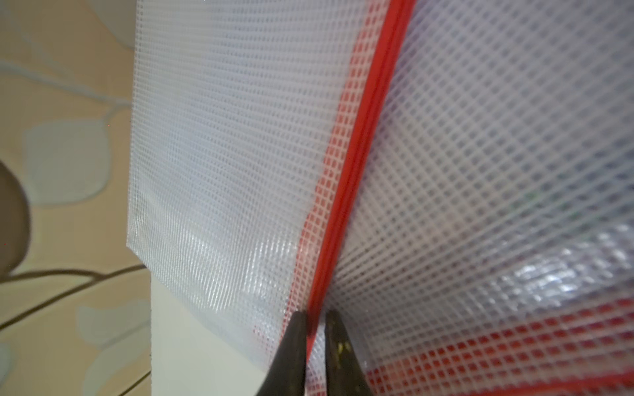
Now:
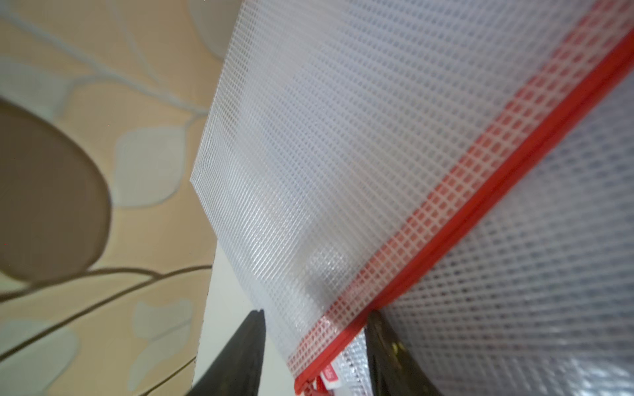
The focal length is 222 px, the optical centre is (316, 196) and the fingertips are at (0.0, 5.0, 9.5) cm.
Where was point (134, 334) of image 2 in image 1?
[82, 340]
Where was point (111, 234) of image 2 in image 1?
[33, 234]
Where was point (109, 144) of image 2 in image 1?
[14, 140]
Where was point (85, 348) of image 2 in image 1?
[23, 360]
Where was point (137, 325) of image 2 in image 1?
[85, 330]
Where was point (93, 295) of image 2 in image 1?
[22, 301]
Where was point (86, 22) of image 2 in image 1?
out of view
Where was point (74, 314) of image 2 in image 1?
[3, 323]
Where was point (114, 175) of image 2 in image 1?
[26, 171]
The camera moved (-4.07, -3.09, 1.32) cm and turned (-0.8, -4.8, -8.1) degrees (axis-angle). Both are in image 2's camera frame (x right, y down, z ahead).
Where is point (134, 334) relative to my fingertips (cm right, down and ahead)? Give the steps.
Match in image 1: (82, 340)
Lens distortion: small
Corrected for the turn = (82, 340) rotated by (0.8, 4.8, 8.1) degrees = (104, 294)
Shift in y = 294 - 334 = -40 px
Pixels from centre = 294 - 196 = 98 px
Depth = (focal length · move down - pixels from centre · move ahead) / shift = (222 · (-3.09) - 98 · 1.32) / (-40) = (-685.98 - 129.36) / (-40) = -815.34 / (-40) = 20.4 cm
Right of the camera ≈ -16.8 cm
Down from the camera ≈ 11.9 cm
From the fingertips = (right, down, depth) - fingertips = (-16.8, 11.9, 20.4) - (0.0, 5.0, 9.5) = (-16.8, 6.9, 10.9) cm
If I closed now, would that point be between the fingertips? no
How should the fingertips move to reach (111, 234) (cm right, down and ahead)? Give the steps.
Match in image 1: (33, 234)
Lens distortion: small
Corrected for the turn = (33, 234) rotated by (0.8, 4.8, 8.1) degrees = (75, 192)
Shift in y = 192 - 234 = -42 px
Pixels from centre = 192 - 196 = -4 px
Depth = (focal length · move down - pixels from centre · move ahead) / shift = (222 · (-3.09) - (-4) · 1.32) / (-42) = (-685.98 - (-5.28)) / (-42) = -680.7 / (-42) = 16.2 cm
Right of the camera ≈ -15.0 cm
Down from the camera ≈ 2.6 cm
From the fingertips = (right, down, depth) - fingertips = (-15.0, 2.6, 16.2) - (0.0, 5.0, 9.5) = (-15.0, -2.4, 6.7) cm
If I closed now, would that point be between the fingertips? no
